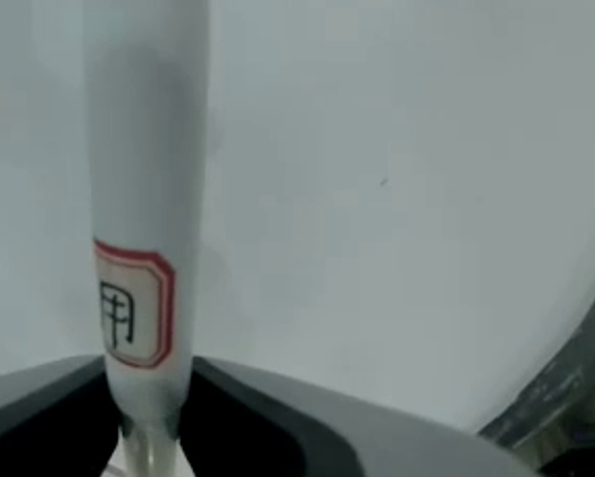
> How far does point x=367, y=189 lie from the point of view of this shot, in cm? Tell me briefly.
In this image, the depth of point x=367, y=189 is roughly 14.6 centimeters.
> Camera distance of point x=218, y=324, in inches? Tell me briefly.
Seen from the camera, point x=218, y=324 lies at a depth of 7.6 inches.
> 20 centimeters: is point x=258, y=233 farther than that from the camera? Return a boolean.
False
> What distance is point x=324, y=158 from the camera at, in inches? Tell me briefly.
In this image, the depth of point x=324, y=158 is roughly 5.5 inches.
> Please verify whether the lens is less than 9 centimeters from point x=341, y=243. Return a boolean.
False
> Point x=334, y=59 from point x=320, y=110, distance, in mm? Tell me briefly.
distance from point x=334, y=59 to point x=320, y=110 is roughly 21 millimeters
